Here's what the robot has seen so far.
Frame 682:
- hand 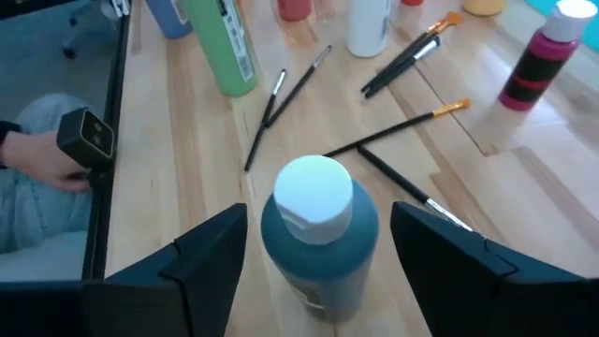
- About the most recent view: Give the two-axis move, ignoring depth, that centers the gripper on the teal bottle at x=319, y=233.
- left by 3 millimetres; down by 0 millimetres
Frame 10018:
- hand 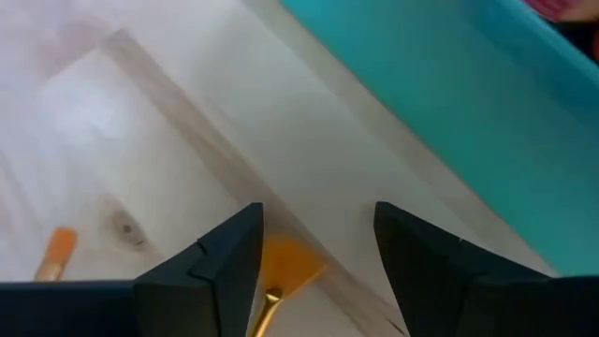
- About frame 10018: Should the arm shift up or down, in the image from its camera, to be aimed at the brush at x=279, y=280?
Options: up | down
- down
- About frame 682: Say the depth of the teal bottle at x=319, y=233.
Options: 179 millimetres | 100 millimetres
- 100 millimetres
